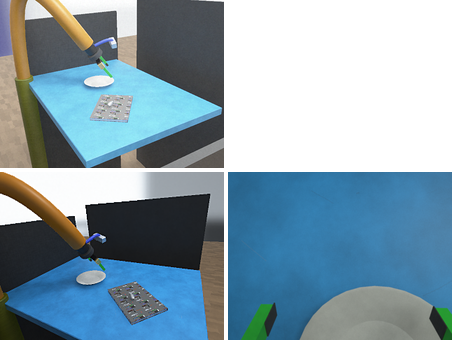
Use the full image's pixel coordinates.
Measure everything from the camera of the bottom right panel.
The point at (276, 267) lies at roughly 20.1 centimeters from the camera.
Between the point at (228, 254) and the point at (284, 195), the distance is 9.4 centimeters.
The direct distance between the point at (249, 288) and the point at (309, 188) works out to 12.7 centimeters.
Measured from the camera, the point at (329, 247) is 19.3 centimeters away.
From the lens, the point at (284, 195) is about 21.2 centimeters away.
